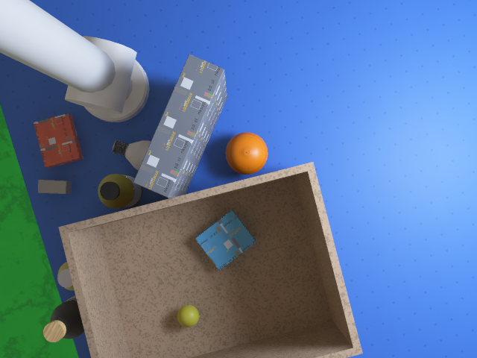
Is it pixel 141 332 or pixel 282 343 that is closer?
pixel 282 343

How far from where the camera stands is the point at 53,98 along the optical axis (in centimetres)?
123.6

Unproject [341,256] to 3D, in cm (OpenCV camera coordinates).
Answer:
(19.1, 14.3, 123.0)

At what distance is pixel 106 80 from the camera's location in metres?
1.046

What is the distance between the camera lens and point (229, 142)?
3.896ft

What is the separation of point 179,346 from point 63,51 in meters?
0.597

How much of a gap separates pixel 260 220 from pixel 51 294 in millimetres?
1158

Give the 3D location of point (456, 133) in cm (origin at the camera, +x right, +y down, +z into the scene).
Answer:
(40.5, -8.4, 123.6)

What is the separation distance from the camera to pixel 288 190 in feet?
4.035

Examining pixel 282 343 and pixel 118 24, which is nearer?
pixel 282 343

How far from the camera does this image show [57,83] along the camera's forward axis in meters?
1.237

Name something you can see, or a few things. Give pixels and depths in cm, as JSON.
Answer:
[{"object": "bottle", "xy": [119, 191], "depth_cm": 107.1}]

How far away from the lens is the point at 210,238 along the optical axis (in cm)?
119.9

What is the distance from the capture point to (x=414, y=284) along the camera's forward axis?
48.39 inches

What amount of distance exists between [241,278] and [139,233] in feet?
0.676

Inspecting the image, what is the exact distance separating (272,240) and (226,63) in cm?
33.9

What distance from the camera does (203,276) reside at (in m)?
1.226
